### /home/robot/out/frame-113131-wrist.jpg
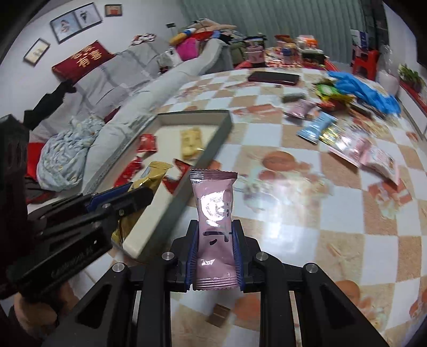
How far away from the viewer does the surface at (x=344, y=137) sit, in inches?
The camera is 7.6 in from the surface at (x=344, y=137).
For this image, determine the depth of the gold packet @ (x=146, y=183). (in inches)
The gold packet @ (x=146, y=183) sits about 5.6 in away.
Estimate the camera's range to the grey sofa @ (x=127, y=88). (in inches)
Its depth is about 50.9 in.
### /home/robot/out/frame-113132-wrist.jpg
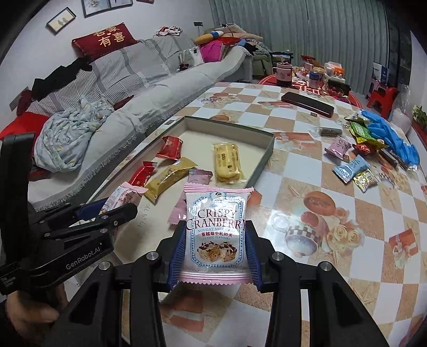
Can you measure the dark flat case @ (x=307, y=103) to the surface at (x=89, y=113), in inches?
44.0 in or so.
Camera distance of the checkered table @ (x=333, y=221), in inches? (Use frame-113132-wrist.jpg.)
Around 6.9 in.
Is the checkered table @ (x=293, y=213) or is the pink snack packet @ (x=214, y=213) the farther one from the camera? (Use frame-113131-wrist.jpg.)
The checkered table is farther.
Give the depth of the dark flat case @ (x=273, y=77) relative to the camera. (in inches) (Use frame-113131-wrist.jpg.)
About 15.6 in from the camera.
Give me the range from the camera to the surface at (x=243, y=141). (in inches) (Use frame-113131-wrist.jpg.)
10.7 in from the camera.
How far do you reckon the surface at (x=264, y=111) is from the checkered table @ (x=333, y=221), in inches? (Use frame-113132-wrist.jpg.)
approx 12.4 in
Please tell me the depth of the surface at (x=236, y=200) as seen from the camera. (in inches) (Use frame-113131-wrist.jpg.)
Estimated at 8.3 in.
